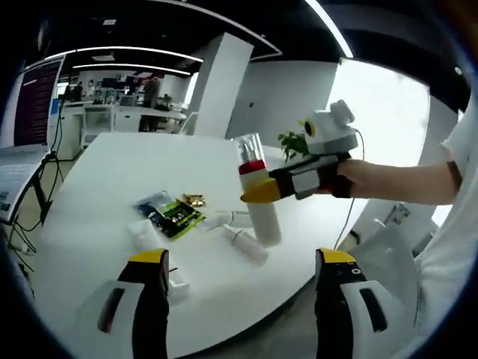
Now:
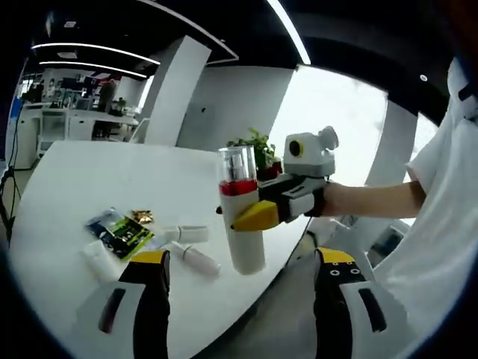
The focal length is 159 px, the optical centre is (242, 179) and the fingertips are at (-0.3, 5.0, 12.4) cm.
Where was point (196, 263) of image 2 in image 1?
[246, 247]
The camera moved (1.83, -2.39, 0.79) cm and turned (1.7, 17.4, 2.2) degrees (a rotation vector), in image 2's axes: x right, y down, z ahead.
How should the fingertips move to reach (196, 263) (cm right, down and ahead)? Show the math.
Match in image 1: (246, 247)
Lens distortion: too large to triangulate
Depth ≈ 29.7 cm
Right of the camera ≈ -9.9 cm
Down from the camera ≈ 18.1 cm
From the fingertips = (right, down, depth) − fingertips = (-9.9, 18.1, 29.7) − (-0.3, 5.0, 12.4) = (-9.6, 13.1, 17.3) cm
Between the fingers? no
